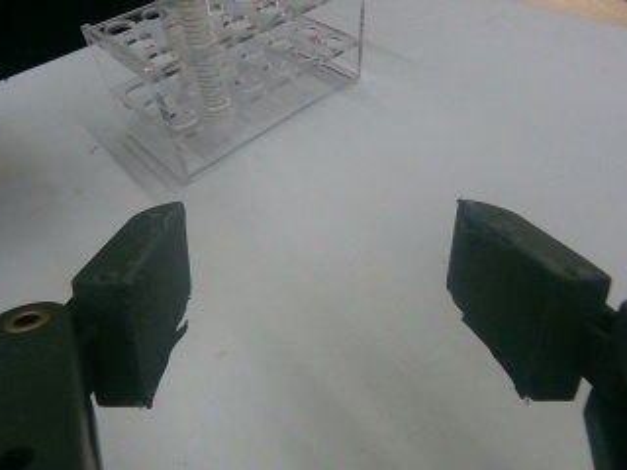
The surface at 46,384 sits 54 millimetres from the camera.
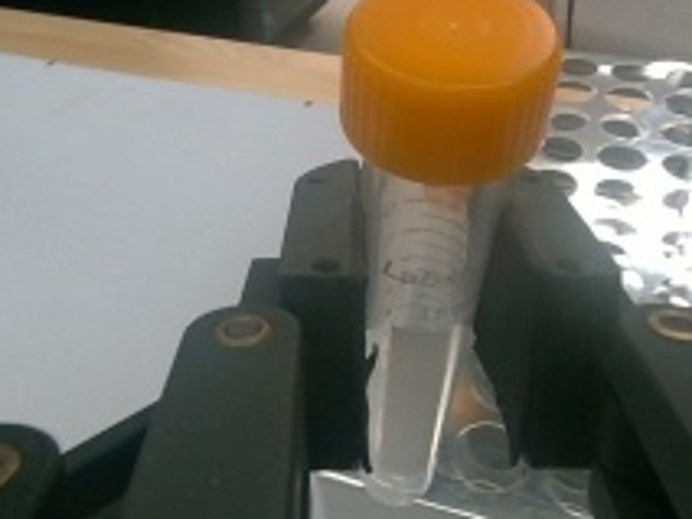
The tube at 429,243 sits 71 millimetres from the camera.
